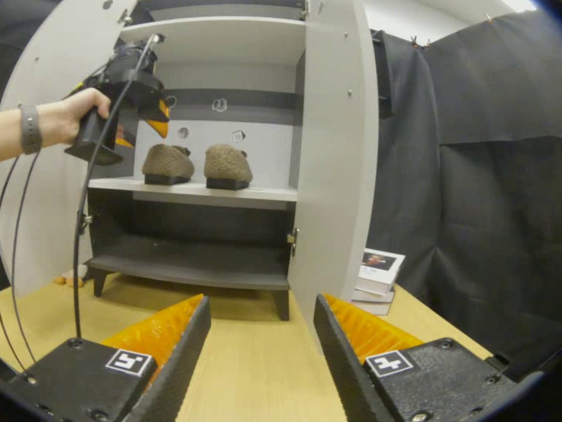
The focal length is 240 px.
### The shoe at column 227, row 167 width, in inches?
~3.1 inches

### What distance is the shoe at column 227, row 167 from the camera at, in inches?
~15.8 inches

